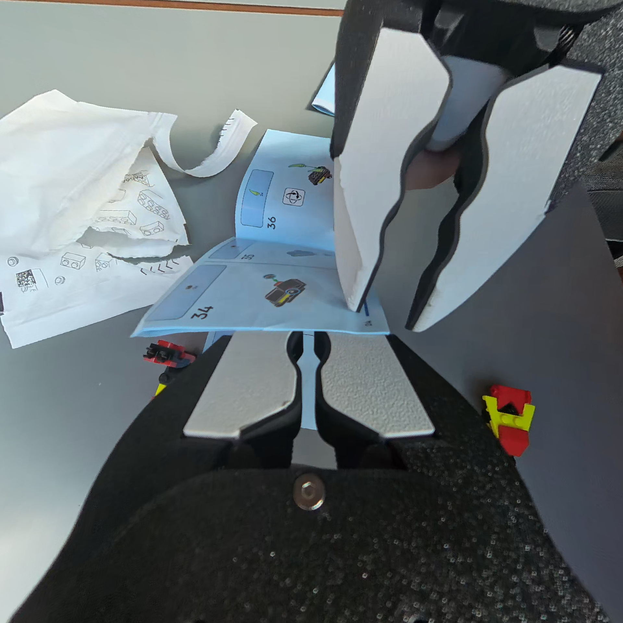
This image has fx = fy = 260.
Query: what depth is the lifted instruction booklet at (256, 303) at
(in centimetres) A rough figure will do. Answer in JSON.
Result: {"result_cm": 11}
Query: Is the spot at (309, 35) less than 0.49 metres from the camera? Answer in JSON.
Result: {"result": true}
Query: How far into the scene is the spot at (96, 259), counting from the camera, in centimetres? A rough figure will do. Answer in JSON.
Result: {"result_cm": 20}
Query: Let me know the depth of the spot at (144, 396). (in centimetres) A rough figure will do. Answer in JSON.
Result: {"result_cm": 18}
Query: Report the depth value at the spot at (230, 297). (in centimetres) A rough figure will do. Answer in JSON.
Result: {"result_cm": 12}
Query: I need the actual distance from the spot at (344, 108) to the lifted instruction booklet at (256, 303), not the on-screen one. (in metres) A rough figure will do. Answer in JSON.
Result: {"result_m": 0.08}
